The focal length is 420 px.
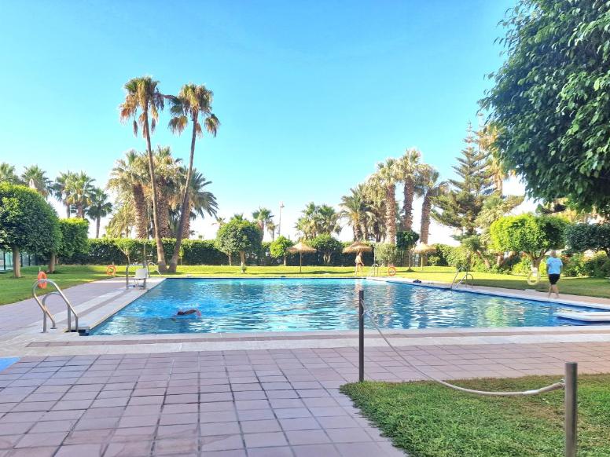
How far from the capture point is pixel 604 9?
3.08 metres

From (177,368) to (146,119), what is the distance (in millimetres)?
24296

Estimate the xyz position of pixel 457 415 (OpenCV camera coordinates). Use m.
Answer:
(1.23, 1.51, 3.42)

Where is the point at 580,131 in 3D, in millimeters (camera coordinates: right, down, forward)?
(1997, -704, 3090)

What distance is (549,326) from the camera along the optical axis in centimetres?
944

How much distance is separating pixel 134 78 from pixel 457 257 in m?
25.6

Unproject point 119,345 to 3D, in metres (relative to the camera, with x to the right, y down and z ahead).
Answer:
(-2.75, 1.73, 6.25)

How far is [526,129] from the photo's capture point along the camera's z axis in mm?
3509

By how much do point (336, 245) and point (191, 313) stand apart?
2693cm

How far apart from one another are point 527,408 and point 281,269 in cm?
2915

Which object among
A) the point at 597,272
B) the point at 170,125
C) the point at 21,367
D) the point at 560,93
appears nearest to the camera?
the point at 560,93

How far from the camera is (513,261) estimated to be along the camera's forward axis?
89.6 ft

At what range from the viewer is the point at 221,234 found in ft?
96.8

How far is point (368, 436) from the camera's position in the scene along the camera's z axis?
3088 mm

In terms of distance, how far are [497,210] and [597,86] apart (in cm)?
3373

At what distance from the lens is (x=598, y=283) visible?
17533 millimetres

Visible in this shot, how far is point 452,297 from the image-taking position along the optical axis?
52.4ft

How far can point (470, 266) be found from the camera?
99.7ft

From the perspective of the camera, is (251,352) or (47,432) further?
(251,352)

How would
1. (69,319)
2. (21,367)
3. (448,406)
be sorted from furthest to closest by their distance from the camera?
1. (69,319)
2. (21,367)
3. (448,406)

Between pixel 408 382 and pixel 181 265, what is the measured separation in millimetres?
32543

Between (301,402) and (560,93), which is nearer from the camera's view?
(560,93)

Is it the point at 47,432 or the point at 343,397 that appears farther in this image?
the point at 343,397
